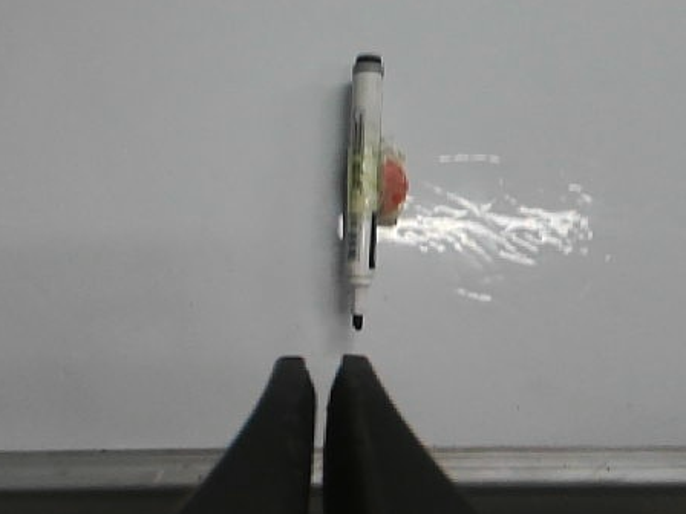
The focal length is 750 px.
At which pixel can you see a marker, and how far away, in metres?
[365,185], 0.358 metres

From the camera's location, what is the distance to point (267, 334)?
14.90 inches

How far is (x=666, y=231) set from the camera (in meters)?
0.389

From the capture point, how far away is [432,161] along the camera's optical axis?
1.256ft

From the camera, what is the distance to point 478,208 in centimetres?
38.4

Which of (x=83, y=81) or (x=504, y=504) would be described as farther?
(x=504, y=504)

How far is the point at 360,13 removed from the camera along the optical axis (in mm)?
378

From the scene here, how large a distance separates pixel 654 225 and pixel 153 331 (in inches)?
10.10

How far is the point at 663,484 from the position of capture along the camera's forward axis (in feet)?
1.273

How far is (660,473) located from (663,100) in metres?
0.187

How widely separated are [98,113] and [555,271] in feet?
0.795

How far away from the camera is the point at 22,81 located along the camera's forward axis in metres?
0.368

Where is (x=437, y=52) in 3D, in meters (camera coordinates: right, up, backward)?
(0.048, 0.105, -0.381)

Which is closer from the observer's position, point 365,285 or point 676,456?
point 365,285

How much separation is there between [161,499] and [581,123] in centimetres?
28.3

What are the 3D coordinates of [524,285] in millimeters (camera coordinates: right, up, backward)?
(91, -14, -386)

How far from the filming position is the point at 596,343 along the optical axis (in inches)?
15.30
